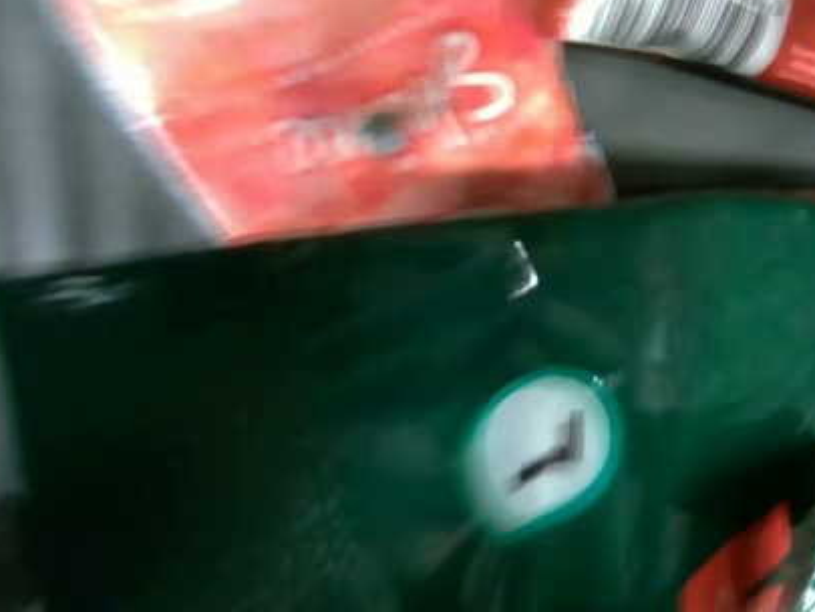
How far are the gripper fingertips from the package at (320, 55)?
63 millimetres
